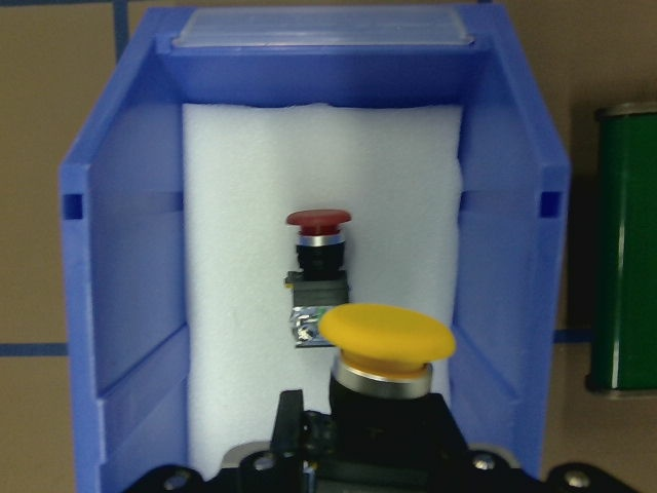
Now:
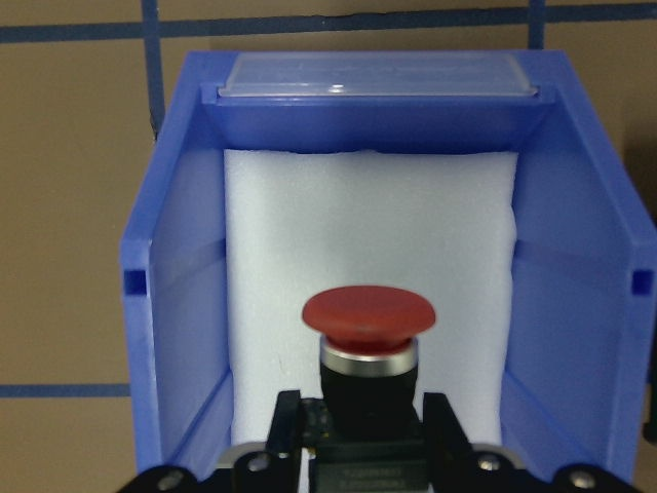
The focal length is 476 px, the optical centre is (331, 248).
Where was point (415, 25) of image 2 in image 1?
out of view
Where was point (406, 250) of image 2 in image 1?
[357, 202]
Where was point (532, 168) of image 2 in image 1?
[475, 120]
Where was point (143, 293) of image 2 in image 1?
[80, 217]
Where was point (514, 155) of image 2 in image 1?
[459, 108]
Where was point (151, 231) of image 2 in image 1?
[91, 156]
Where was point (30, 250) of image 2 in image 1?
[0, 205]
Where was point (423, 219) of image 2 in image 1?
[374, 172]
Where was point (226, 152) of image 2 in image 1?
[184, 106]
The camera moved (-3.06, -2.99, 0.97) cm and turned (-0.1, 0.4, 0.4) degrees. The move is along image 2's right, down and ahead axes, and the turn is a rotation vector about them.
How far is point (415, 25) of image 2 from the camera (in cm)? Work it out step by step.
In image 1: out of view, so can't triangulate
Estimated depth ≈ 29.6 cm
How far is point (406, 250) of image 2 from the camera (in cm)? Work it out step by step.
In image 1: (357, 202)
Lens distortion: small
Without the rotation = (357, 202) rotated by (0.1, -0.4, -0.4) degrees = (353, 201)
Shift in x = 353 − 406 = -53 px
Pixels from centre = 353 − 331 = 22 px
Depth = (focal length × move right − pixels from centre × move ahead) / shift = (476 × (-3.06) − 22 × 0.97) / (-53) = (-1456.56 − 21.34) / (-53) = -1477.9 / (-53) = 27.9 cm
